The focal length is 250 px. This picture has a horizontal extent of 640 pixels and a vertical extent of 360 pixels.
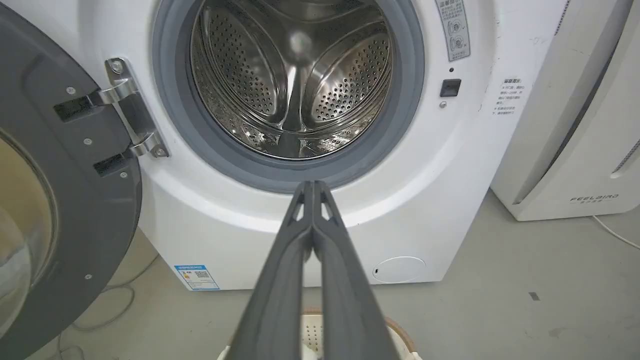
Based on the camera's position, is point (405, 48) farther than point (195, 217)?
No

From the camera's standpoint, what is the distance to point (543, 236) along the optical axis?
674 millimetres

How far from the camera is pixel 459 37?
0.28 m

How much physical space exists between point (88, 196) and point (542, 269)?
93.7 cm

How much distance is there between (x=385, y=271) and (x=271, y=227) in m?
0.27

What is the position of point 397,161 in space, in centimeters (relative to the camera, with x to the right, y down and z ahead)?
(12.5, -1.8, 38.3)

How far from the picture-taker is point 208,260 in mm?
508

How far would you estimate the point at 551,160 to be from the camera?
1.964ft

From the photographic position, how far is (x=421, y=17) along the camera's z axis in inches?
10.45

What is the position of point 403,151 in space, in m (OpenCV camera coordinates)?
(0.130, -0.033, 0.372)

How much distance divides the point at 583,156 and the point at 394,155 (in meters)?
0.54

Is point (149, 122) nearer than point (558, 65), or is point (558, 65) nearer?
point (149, 122)

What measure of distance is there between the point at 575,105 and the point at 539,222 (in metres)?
0.37

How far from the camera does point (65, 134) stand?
256 millimetres

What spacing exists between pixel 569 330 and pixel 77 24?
970 mm

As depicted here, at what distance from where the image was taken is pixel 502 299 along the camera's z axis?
553 mm

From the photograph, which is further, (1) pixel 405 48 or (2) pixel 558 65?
(2) pixel 558 65

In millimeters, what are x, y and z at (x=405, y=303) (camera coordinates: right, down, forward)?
(203, 303, 563)

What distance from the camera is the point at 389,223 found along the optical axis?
1.432 ft

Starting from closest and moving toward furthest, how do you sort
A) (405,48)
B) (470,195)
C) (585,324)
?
(405,48) < (470,195) < (585,324)

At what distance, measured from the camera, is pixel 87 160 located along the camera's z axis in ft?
0.92

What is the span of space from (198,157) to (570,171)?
0.83m

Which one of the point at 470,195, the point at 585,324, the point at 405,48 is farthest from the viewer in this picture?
the point at 585,324
